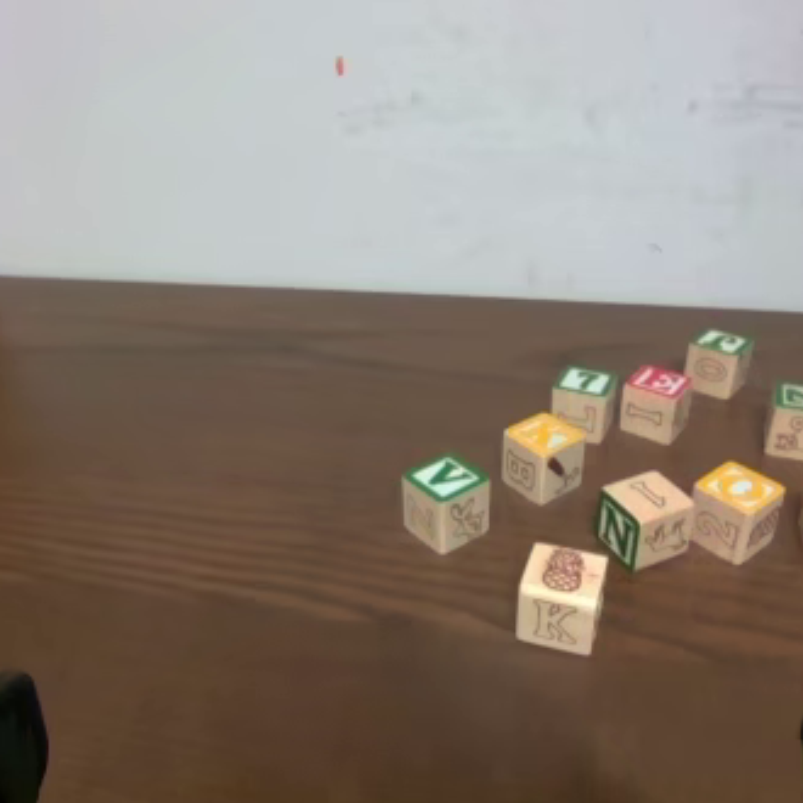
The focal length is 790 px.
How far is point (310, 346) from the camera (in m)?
0.556
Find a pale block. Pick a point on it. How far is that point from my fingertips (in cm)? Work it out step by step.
Where the fingertips would meet: pixel (408, 718), depth ≈ 9.5 cm
Pale block: pixel (646, 509), depth ≈ 34.1 cm
Ahead = object depth − fingertip depth = 34.1 − 9.5 = 24.6 cm
Right of the fingertips ≈ 10.0 cm
Down from the fingertips ≈ -0.3 cm
Straight-line distance = √(ahead² + right² + down²) = √(24.6² + 10.0² + (-0.3)²) = 26.6 cm
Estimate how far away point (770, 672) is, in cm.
30.3
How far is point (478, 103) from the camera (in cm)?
55.1
